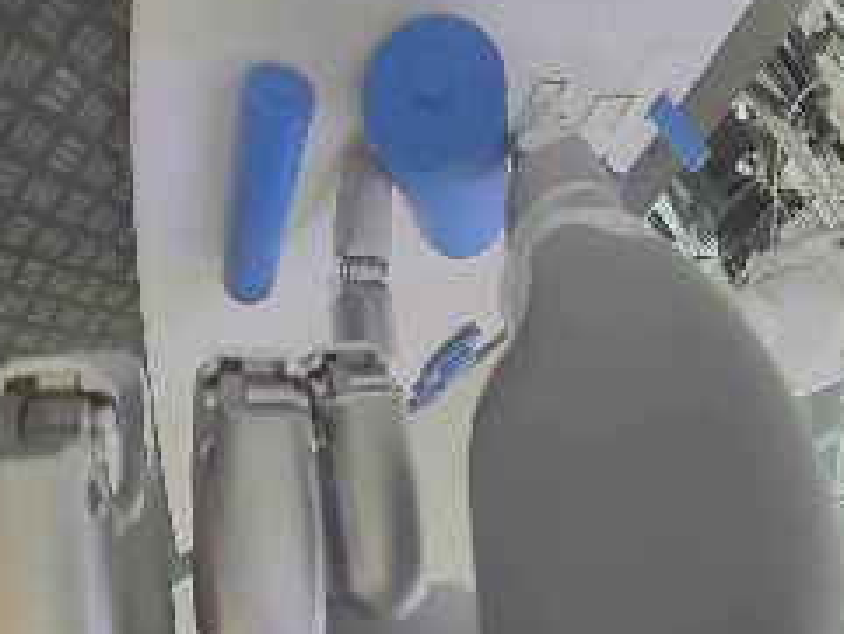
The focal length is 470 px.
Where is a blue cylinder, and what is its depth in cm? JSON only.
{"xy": [274, 103], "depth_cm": 9.1}
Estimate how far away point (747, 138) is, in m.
1.363
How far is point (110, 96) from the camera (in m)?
0.080
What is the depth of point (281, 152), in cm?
9.8
